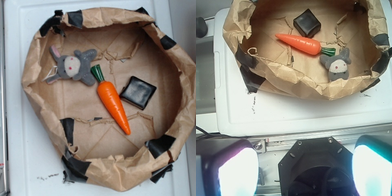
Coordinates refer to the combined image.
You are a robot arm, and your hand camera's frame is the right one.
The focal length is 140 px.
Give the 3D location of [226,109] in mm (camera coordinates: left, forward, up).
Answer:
(148, 298, -26)

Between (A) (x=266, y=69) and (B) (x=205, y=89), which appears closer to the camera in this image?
(A) (x=266, y=69)

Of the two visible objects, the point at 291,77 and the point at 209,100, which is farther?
the point at 209,100

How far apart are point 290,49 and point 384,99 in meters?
0.230

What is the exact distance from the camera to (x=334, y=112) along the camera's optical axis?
281 millimetres

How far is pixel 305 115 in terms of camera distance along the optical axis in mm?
285

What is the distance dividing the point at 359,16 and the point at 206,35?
14.06 inches

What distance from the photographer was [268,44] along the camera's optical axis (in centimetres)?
28.9

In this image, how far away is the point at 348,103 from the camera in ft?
0.921

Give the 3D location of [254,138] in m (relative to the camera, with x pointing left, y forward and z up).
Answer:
(0.085, 0.289, -0.087)

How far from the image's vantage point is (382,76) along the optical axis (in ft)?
0.917

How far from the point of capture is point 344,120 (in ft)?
0.913

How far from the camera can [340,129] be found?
0.279m

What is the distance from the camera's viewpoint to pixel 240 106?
296 mm

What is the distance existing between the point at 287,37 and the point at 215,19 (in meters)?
0.196

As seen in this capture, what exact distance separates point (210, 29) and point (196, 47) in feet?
0.185

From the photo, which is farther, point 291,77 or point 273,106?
point 273,106
